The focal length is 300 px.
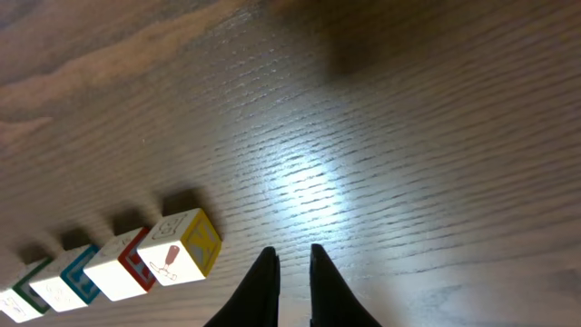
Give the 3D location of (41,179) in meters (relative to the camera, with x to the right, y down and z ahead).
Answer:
(-0.158, 0.011, 0.187)

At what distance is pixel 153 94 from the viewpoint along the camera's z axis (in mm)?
149

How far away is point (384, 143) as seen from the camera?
0.14 metres

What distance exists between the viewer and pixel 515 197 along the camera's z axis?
145mm

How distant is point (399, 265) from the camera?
0.576 feet

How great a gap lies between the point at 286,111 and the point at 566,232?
156 mm

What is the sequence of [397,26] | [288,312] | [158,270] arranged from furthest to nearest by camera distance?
1. [288,312]
2. [158,270]
3. [397,26]

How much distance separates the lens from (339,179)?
0.16 m

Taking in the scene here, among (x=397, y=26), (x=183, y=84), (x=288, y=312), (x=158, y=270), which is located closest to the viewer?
(x=397, y=26)

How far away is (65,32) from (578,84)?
22.9cm

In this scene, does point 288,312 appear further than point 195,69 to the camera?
Yes

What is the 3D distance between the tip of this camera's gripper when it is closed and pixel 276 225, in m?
0.08

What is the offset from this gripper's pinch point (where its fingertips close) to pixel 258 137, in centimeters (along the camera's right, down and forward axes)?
(-1.5, -4.7, 5.6)

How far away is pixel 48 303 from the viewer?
209 millimetres

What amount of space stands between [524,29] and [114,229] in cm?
24.6

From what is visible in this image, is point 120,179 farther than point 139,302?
No

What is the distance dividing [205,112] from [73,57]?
7.1 cm

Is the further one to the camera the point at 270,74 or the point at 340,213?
the point at 340,213

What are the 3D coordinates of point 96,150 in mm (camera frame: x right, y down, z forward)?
(-111, -7, 170)

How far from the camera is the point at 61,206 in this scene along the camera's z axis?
19.5 centimetres

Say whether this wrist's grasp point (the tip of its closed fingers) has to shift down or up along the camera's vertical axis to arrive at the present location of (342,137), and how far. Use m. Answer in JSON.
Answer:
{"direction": "up", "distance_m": 0.047}

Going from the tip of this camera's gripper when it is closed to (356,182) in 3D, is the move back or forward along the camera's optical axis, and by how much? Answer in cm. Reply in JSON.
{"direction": "forward", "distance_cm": 6.0}

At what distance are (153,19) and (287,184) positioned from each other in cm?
10.2

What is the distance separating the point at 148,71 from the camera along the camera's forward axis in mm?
144

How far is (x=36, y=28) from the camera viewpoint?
0.14 meters

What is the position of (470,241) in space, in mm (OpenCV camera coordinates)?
(101, 43, 161)

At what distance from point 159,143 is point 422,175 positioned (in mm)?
140
